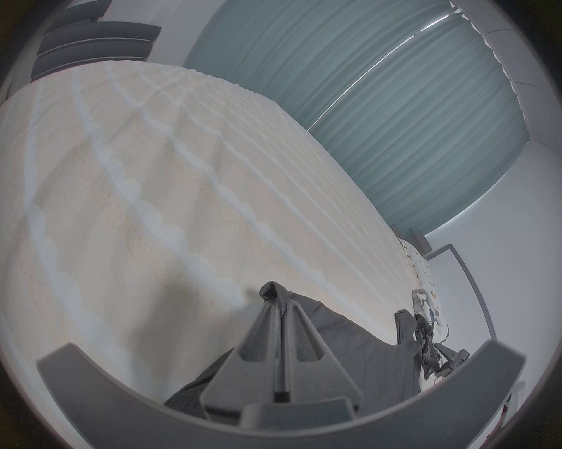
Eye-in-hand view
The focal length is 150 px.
Kindly provide the distance between the surface at <286, 85> and the surface at <299, 200>. (in m)
Answer:
1.379
Kindly provide the distance between the surface at <310, 93> and the surface at <318, 156>. (in m)
Answer:
0.909
Kindly provide the distance between the surface at <188, 267> and the surface at <388, 322>. (in m)
Answer:
0.380
Say the depth of the surface at <286, 85>. (in m)
Answer:
1.010
